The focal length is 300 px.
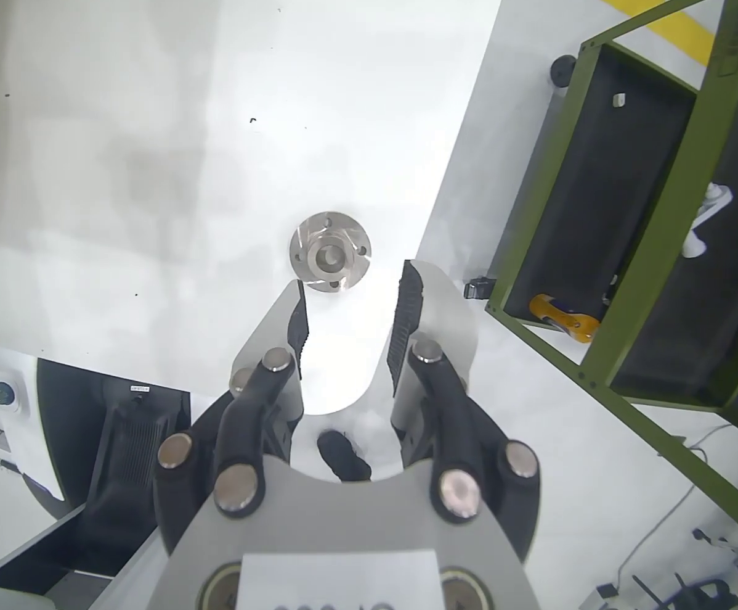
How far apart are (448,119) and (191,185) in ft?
0.567

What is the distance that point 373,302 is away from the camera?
0.740 feet

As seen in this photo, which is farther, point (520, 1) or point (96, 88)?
point (520, 1)

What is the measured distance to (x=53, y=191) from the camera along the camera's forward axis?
6.80 inches

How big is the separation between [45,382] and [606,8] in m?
1.553

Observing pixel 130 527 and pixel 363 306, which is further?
pixel 130 527

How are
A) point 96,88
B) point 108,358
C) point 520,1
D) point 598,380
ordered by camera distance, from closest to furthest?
point 96,88, point 108,358, point 598,380, point 520,1

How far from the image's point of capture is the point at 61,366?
1.746ft

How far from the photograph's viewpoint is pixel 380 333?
0.237 m

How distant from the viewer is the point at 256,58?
6.30 inches

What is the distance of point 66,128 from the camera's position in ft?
0.525

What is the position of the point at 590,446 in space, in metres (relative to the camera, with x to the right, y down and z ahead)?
(0.916, 0.590, 1.233)

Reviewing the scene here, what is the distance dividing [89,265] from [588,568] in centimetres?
246.7

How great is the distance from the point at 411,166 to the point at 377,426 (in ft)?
3.242

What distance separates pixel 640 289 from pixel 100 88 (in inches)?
25.96

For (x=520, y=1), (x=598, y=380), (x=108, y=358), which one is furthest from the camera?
(x=520, y=1)

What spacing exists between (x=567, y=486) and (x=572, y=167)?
1333 millimetres

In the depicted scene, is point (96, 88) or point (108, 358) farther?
point (108, 358)

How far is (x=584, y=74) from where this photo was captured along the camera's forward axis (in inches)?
23.27

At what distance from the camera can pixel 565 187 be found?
0.699m

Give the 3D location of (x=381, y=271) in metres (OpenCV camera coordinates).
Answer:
(0.007, -0.024, 0.217)

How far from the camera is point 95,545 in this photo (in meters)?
0.559

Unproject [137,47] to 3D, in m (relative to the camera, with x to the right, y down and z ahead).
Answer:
(-0.138, -0.153, 0.150)
